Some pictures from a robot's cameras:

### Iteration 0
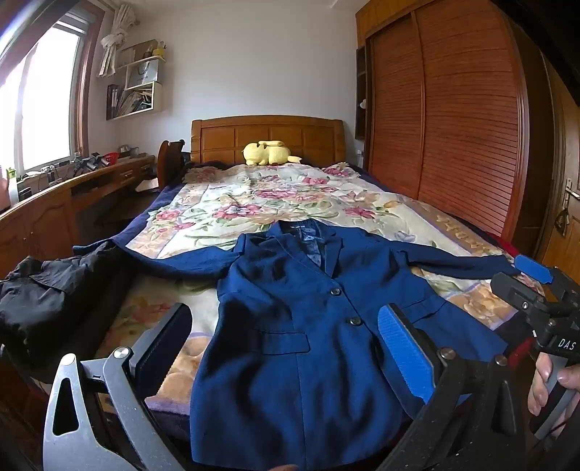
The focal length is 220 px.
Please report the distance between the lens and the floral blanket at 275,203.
approx. 40.1 inches
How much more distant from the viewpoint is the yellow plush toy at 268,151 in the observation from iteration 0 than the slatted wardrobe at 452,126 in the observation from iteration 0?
approx. 34.7 inches
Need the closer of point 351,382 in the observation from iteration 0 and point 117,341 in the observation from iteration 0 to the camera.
point 351,382 in the observation from iteration 0

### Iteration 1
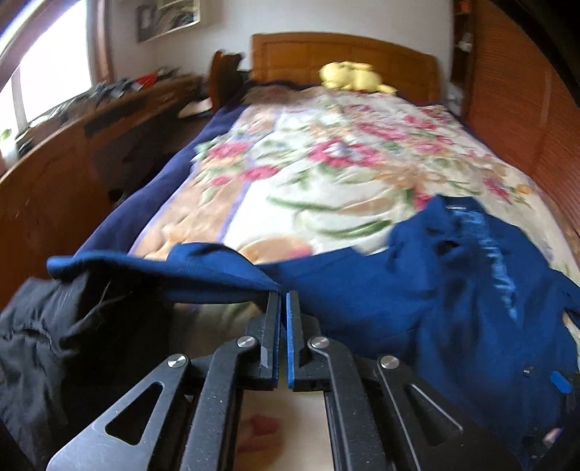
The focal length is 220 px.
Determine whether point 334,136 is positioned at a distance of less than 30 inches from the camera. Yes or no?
yes
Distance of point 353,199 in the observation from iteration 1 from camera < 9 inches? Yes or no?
no

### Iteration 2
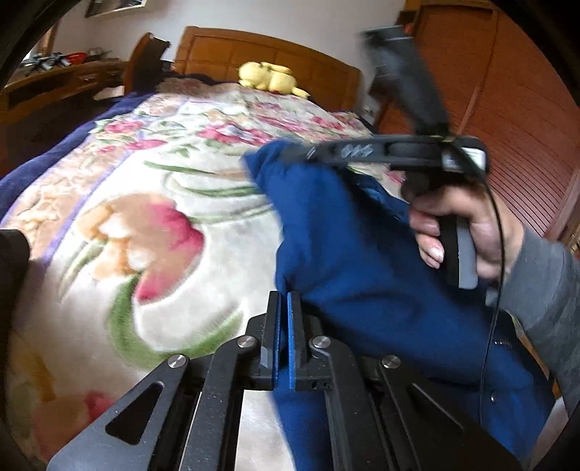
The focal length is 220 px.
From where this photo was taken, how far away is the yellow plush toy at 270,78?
approx. 43.2 inches
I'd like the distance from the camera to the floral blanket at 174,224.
approx. 8.4 inches
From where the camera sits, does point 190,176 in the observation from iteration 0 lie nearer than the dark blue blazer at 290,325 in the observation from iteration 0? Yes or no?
no
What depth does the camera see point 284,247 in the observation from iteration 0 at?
approx. 22.5 inches
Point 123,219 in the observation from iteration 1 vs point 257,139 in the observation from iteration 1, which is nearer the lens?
point 123,219 in the observation from iteration 1
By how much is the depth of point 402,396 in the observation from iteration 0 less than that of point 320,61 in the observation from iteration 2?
41.3 inches
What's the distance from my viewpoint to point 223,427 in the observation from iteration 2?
approx. 1.6 inches
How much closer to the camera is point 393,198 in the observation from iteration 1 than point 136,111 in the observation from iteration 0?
40.8 inches
